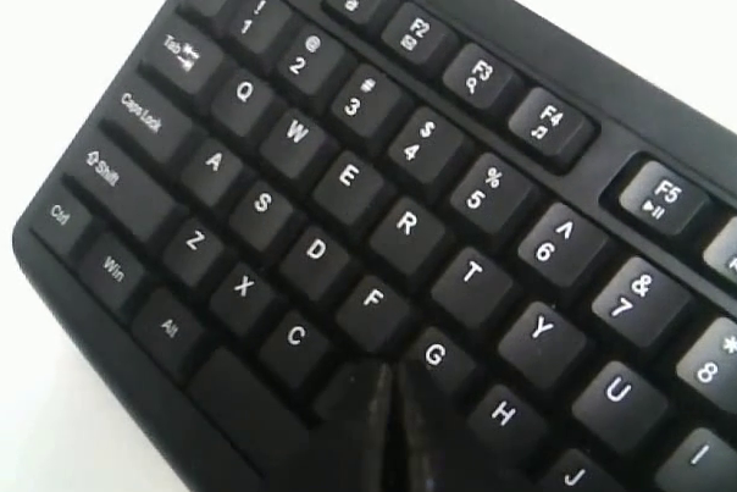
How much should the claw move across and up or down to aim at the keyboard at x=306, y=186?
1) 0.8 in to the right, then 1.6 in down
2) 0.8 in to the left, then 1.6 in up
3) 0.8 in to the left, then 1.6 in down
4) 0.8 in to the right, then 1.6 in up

2

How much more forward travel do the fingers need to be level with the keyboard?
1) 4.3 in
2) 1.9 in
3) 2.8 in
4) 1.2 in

2

